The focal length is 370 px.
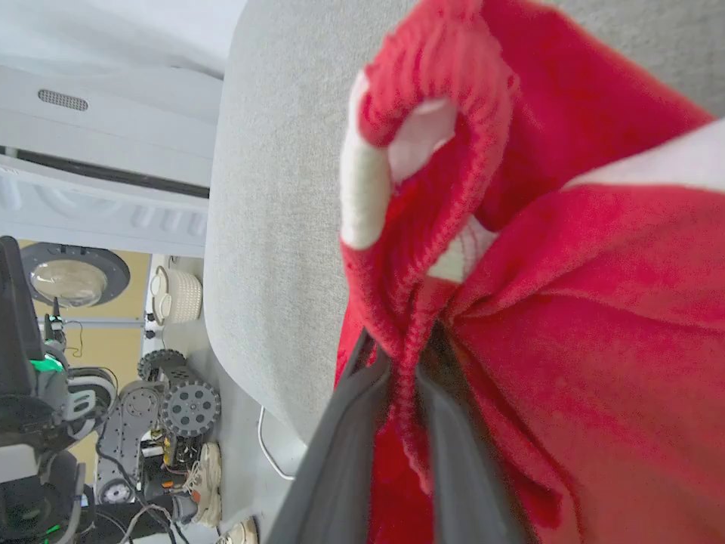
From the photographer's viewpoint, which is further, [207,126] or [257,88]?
[207,126]

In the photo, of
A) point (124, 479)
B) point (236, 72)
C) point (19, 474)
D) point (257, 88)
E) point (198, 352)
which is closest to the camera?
point (19, 474)

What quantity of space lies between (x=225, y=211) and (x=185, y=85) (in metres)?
0.808

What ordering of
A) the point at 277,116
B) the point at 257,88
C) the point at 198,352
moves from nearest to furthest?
the point at 277,116 < the point at 257,88 < the point at 198,352

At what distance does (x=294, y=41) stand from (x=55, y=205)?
115.6cm

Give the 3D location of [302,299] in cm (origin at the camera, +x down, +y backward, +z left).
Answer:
(1.9, -25.9, 4.0)

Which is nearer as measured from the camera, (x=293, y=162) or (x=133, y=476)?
(x=293, y=162)

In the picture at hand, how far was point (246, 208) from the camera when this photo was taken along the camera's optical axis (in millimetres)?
354

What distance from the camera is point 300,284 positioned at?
0.262 meters

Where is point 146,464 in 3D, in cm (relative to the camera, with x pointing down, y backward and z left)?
(58.7, -119.3, 65.5)

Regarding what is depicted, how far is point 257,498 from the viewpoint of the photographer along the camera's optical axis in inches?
39.03

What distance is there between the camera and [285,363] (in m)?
0.291

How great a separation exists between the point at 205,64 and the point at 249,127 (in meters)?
0.787

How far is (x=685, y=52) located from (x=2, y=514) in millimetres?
381

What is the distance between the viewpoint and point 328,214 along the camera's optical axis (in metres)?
0.228

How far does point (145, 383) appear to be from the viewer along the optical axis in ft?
4.136

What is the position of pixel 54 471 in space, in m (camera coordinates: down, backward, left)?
(0.123, -0.242, 0.190)

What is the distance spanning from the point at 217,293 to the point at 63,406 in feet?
0.673

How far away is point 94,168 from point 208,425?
793mm

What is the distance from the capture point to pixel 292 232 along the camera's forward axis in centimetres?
27.0

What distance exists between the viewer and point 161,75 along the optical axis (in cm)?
98.5

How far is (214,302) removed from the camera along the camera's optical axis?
1.472 feet

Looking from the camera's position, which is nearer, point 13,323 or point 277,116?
point 13,323
